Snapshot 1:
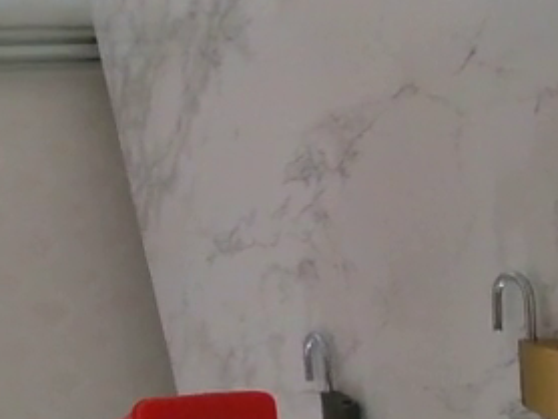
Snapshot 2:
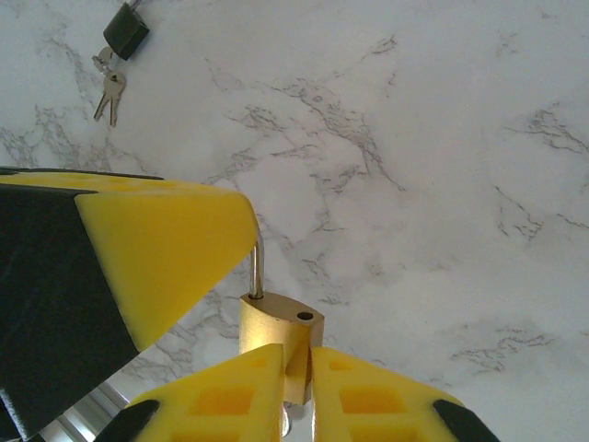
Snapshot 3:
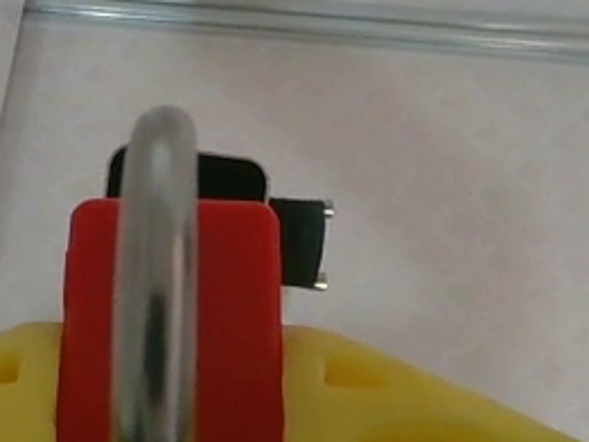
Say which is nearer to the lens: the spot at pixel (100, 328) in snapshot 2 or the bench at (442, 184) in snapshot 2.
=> The spot at pixel (100, 328) in snapshot 2 is the nearer one.
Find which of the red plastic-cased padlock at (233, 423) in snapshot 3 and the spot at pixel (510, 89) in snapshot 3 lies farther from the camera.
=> The spot at pixel (510, 89) in snapshot 3, I'd say.
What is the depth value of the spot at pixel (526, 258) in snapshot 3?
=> Close to 0.891 meters.
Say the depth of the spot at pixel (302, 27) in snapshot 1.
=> That's 0.415 meters.
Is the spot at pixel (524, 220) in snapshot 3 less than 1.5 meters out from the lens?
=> yep
